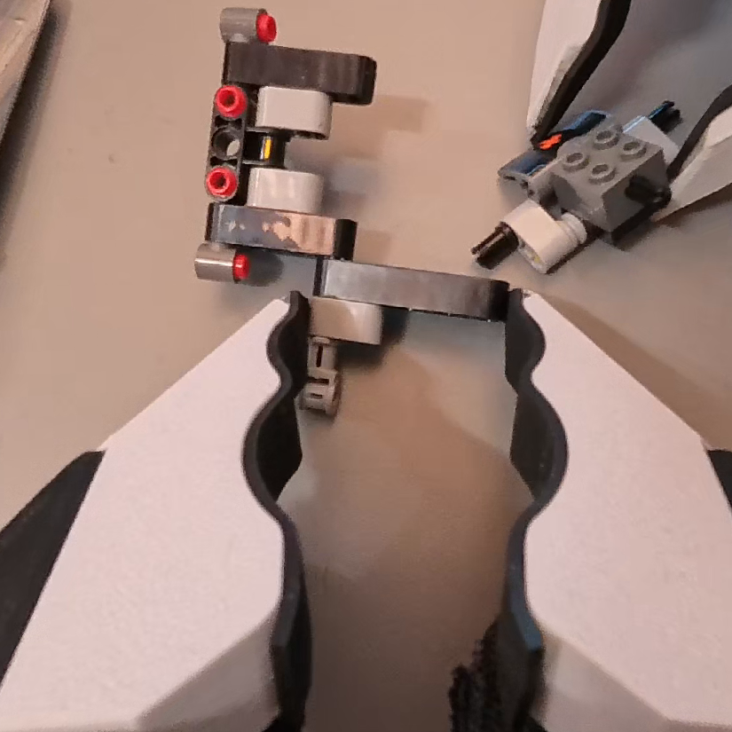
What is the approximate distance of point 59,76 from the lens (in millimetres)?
178

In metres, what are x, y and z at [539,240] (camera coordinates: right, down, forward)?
(0.038, -0.026, 0.149)

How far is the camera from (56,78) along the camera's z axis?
178 mm

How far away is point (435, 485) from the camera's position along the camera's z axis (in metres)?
0.146

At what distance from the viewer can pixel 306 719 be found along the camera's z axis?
13.7 cm

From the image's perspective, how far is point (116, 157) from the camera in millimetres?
171

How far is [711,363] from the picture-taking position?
0.147m

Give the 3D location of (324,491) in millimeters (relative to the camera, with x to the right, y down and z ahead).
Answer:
(-8, 26, 148)

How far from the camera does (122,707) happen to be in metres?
0.064

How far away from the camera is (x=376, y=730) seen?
13.6 centimetres

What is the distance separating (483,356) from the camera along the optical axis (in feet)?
0.498

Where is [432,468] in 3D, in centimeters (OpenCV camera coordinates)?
(1.5, 2.2, 14.7)
